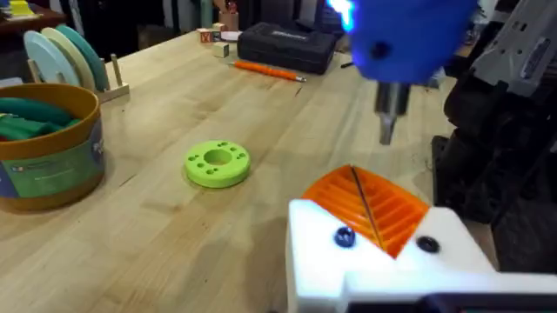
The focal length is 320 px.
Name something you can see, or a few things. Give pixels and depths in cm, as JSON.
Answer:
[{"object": "bucket", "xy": [51, 148], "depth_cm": 31.0}, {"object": "black case", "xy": [287, 47], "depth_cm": 75.9}, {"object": "green disc", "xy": [218, 163], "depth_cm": 44.7}]

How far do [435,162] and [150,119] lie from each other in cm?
46.7

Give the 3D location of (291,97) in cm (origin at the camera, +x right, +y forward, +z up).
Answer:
(3.3, 65.4, 12.8)

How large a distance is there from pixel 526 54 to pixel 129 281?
1.485 feet

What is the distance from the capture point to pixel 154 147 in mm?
470

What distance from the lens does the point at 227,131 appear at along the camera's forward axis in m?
0.52

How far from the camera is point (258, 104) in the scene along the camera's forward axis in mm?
614

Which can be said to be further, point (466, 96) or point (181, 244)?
point (466, 96)

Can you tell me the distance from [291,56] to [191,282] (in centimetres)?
60.6

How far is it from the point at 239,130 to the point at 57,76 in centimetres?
29.0

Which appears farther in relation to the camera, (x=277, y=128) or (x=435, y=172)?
(x=277, y=128)

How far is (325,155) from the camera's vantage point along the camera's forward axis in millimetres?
497

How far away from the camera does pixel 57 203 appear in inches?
13.83

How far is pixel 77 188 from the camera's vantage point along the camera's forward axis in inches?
14.07

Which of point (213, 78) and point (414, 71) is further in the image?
point (213, 78)

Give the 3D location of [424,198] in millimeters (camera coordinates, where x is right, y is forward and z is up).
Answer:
(204, 437, -54)

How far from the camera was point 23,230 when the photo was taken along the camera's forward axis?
0.33m

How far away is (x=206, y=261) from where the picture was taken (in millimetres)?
322
